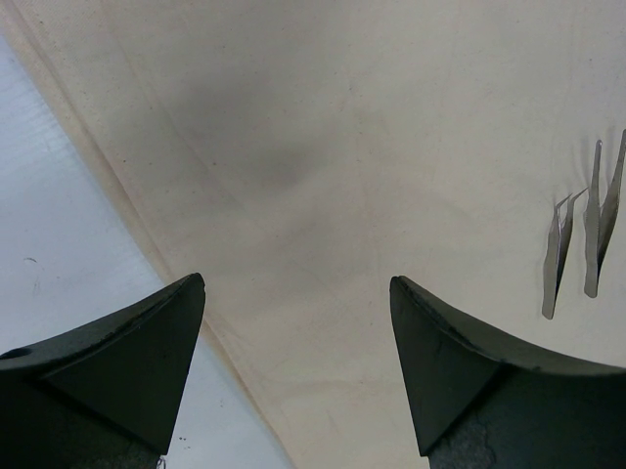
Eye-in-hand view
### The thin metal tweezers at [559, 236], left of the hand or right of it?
Right.

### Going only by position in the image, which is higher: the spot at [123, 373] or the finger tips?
The finger tips.

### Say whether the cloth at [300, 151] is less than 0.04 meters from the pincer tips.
No.

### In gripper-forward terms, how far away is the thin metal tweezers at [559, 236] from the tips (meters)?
0.100 meters.

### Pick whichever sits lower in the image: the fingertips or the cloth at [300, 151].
The fingertips.

